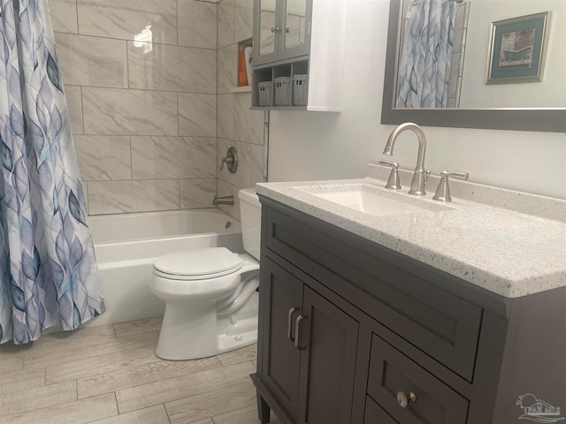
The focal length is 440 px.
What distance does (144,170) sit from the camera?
3277mm

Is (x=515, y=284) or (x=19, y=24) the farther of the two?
(x=19, y=24)

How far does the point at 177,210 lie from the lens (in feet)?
11.3

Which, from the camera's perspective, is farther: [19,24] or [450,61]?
[19,24]

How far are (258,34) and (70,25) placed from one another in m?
1.47

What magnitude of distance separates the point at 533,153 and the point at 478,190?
0.62ft

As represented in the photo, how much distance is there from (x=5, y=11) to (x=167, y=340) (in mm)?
1653

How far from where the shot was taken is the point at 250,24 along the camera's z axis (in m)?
2.72

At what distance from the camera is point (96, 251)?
2.52 meters

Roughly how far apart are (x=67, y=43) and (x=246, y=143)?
4.40ft

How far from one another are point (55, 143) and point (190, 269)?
2.93 feet

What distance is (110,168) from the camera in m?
3.17

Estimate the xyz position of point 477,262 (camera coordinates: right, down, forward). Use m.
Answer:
(0.34, 0.09, 0.77)

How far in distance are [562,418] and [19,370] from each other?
212 cm

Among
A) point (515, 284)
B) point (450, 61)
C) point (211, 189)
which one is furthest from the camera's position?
point (211, 189)

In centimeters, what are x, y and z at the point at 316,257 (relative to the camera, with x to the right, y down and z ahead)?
(9, 13, 125)

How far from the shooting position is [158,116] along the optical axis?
3258mm

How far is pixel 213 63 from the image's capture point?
3.35 meters

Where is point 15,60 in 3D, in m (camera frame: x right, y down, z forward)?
(-1.19, -0.68, 1.98)

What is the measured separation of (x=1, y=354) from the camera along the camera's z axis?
2.16m

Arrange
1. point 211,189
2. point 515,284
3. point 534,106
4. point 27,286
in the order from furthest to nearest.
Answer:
point 211,189 > point 27,286 > point 534,106 > point 515,284

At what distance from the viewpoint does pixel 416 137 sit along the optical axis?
1.58 meters

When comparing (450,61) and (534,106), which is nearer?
(534,106)
